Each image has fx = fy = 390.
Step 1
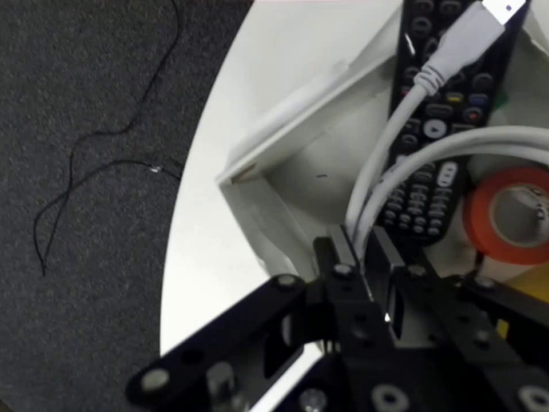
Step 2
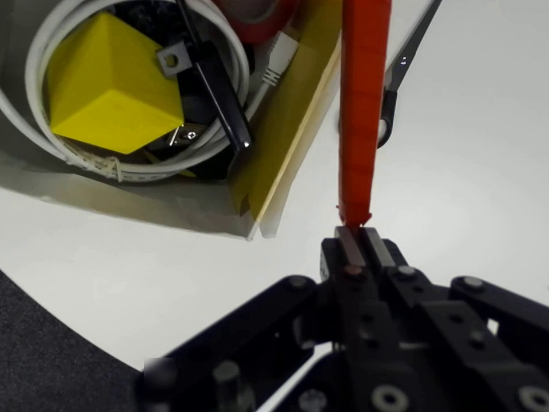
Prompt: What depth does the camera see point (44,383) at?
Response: 137.2 centimetres

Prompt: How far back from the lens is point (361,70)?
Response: 13.3 centimetres

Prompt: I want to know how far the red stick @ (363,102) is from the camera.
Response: 13.8 centimetres

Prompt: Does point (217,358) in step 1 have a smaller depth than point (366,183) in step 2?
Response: Yes

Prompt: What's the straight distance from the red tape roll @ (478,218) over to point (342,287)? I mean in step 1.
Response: 18.9 centimetres

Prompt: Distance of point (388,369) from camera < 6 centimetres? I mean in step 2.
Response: No

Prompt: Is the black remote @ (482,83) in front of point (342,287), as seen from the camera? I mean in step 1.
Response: No

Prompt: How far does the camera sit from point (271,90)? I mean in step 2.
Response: 28.2 centimetres

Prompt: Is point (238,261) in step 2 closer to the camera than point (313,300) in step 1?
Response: No

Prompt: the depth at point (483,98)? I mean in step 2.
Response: 36.0 centimetres

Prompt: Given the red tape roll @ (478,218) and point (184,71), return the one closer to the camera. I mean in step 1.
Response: The red tape roll @ (478,218)

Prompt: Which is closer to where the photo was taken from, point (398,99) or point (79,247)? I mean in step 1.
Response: Point (398,99)

